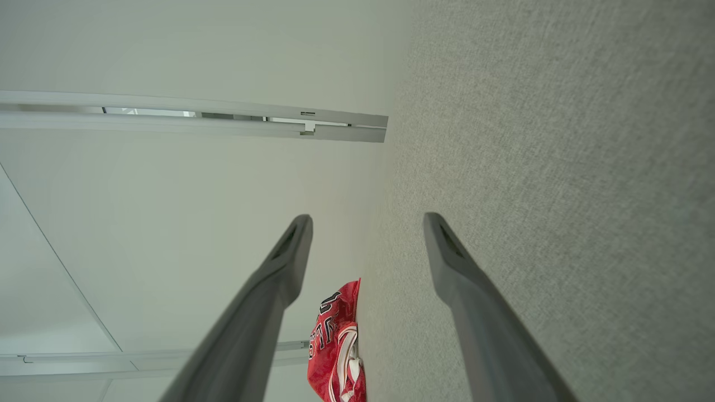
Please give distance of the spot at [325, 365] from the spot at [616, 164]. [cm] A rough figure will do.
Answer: 66cm
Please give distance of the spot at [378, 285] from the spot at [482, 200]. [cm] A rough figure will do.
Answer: 27cm
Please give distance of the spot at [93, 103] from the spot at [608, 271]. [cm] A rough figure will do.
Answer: 93cm
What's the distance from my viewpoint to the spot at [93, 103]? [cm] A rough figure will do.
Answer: 63cm
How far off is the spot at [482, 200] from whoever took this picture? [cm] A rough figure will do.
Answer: 18cm
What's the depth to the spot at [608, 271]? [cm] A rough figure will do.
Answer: 11cm
